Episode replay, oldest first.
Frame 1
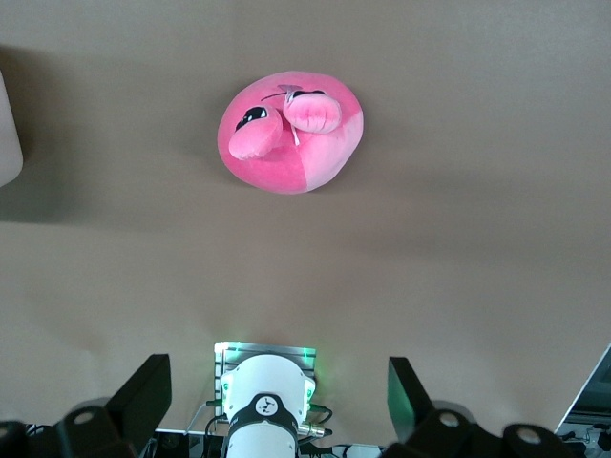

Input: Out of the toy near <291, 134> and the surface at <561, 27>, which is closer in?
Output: the toy near <291, 134>
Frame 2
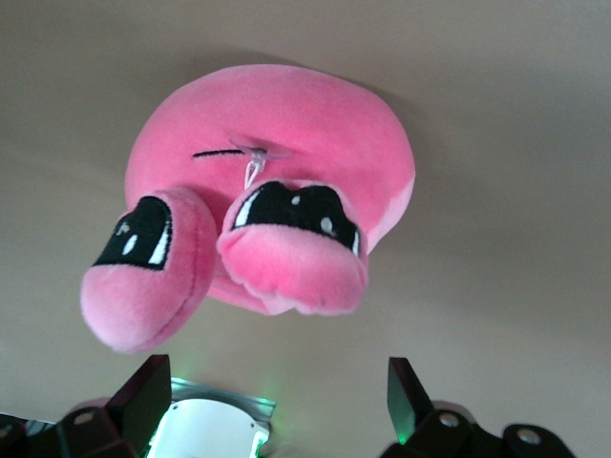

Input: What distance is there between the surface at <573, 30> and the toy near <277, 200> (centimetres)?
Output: approximately 23.5 centimeters
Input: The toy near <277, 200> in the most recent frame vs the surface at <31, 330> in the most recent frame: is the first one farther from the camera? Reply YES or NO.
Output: NO
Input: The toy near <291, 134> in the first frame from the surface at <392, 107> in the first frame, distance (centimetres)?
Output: approximately 21.2 centimeters
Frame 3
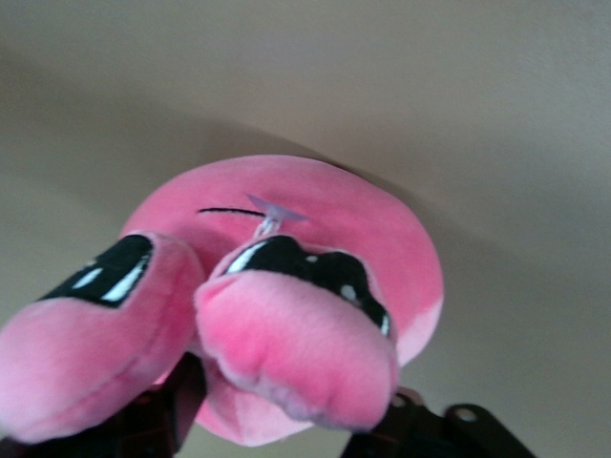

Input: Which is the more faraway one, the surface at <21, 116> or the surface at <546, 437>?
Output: the surface at <546, 437>
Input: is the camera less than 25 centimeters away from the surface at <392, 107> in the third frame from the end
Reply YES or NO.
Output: NO
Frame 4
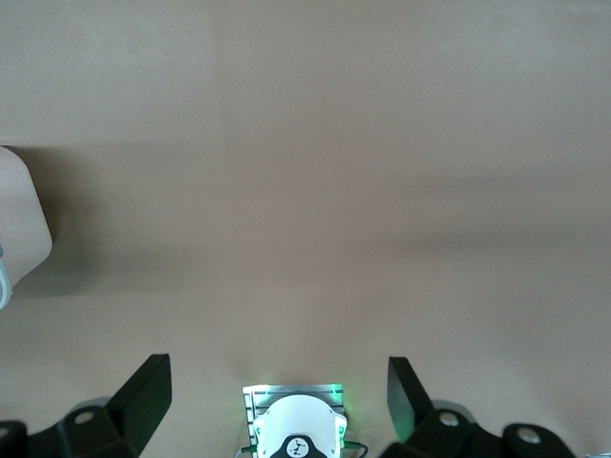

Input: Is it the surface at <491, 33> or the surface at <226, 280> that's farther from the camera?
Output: the surface at <226, 280>
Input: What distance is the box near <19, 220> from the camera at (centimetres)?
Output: approximately 52.6 centimeters
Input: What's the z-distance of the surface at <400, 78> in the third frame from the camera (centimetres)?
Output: approximately 21.1 centimeters
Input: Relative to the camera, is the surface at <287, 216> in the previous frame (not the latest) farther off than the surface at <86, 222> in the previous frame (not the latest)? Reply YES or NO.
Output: NO
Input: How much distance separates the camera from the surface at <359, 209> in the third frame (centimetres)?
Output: approximately 21.6 centimeters
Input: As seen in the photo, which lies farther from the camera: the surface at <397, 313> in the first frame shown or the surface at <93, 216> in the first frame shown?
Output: the surface at <397, 313> in the first frame shown
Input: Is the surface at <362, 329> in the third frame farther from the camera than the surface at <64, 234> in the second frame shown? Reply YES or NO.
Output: NO
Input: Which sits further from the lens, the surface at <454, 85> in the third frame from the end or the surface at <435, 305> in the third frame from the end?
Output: the surface at <435, 305> in the third frame from the end
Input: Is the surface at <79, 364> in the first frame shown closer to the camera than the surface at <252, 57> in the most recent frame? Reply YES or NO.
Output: NO
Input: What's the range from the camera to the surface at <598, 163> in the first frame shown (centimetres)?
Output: approximately 56.3 centimeters
